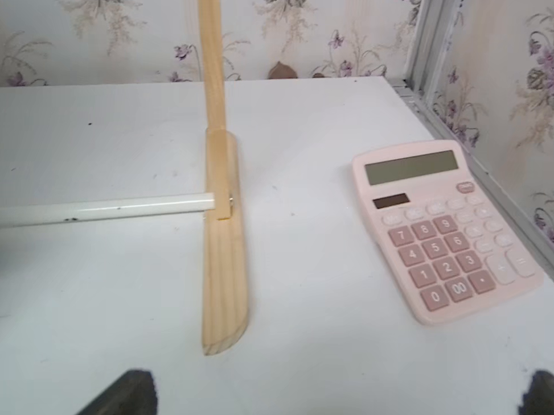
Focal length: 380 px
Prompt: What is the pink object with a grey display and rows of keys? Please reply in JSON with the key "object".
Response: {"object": "calculator"}

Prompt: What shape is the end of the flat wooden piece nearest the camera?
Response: Rounded on one side

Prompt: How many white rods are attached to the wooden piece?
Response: There is one white rod attached to it.

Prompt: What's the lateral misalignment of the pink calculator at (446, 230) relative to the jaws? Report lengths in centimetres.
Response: right by 9.2 centimetres

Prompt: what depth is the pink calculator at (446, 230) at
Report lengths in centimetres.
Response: 30.8 centimetres

